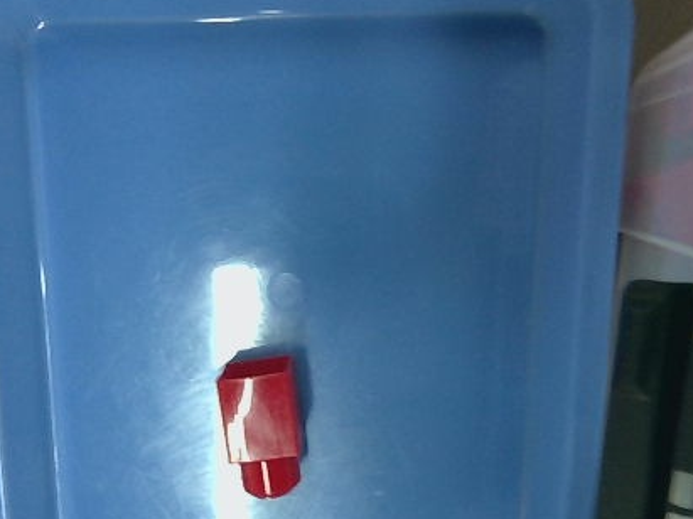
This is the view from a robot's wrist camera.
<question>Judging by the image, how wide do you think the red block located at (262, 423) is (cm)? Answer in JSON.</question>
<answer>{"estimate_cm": 3.3}</answer>
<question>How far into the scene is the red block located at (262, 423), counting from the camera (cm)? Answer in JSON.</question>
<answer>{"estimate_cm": 32.0}</answer>
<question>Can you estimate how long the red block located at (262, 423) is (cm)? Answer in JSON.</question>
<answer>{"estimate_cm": 6.5}</answer>
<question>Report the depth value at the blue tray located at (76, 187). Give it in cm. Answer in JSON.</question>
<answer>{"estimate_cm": 33.0}</answer>
